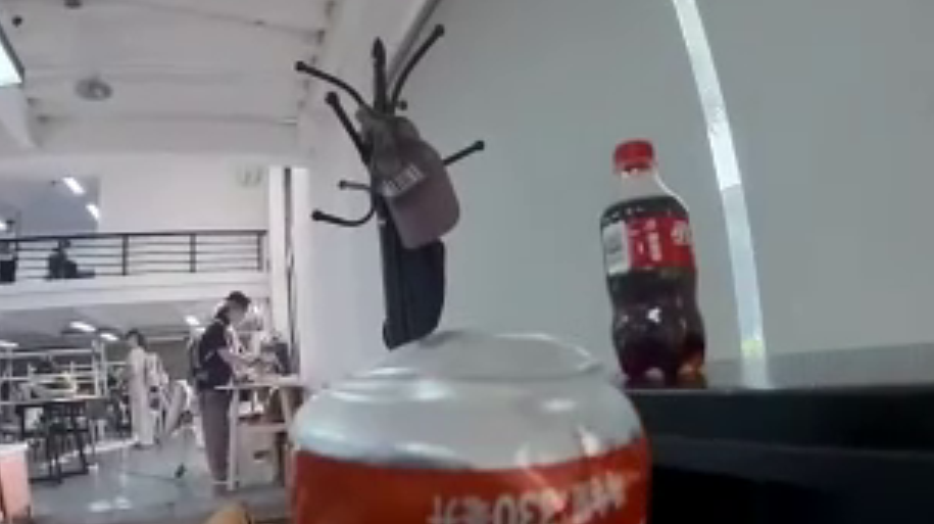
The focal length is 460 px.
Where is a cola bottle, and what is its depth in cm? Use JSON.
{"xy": [647, 228], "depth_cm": 28.1}
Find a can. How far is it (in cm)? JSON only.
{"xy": [473, 485], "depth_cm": 5.6}
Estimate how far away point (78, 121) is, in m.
2.40
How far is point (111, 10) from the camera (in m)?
1.64
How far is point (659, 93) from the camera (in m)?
0.82
